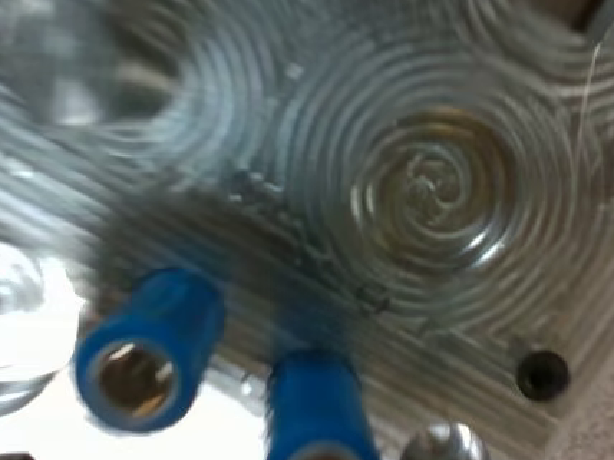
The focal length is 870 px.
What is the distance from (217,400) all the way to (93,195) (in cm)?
4.6

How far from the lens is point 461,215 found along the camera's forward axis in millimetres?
168

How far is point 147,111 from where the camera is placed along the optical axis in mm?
161

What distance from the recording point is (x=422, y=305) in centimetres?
17.0

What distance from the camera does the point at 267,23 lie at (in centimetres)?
15.9

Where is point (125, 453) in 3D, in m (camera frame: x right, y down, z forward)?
(-0.036, 0.045, 0.174)

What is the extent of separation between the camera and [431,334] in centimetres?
17.1

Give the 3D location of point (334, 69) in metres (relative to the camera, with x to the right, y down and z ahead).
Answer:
(0.005, -0.029, 0.162)

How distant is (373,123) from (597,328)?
61 mm

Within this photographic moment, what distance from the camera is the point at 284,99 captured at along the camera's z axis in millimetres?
162

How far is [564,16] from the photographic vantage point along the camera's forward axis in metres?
0.163

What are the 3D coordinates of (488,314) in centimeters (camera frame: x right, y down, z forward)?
(3.6, 1.7, 17.1)

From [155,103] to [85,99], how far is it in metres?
0.012

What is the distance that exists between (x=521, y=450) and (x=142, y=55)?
0.107 meters

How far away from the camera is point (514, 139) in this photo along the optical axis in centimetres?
16.5

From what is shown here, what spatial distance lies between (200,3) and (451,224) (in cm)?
6.2

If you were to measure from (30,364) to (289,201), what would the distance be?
0.197ft

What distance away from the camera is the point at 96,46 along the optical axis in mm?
157
